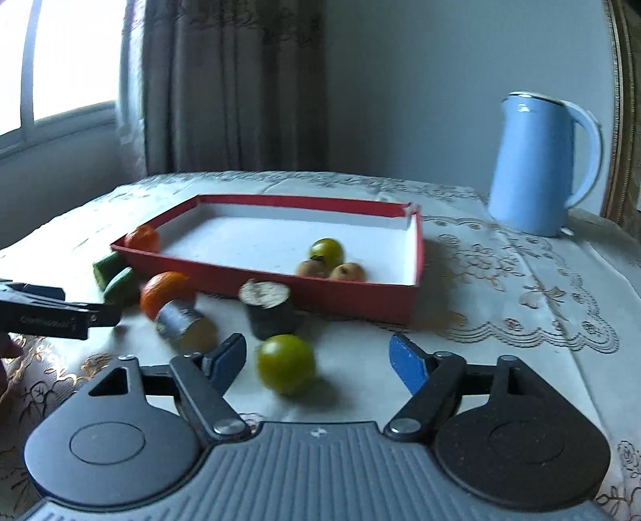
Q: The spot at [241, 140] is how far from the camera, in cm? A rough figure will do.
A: That's 101 centimetres.
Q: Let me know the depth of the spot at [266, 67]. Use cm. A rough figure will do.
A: I'd estimate 99 centimetres.
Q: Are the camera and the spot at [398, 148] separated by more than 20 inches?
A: yes
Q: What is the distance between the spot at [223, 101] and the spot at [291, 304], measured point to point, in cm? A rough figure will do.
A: Somewhere around 96 centimetres.
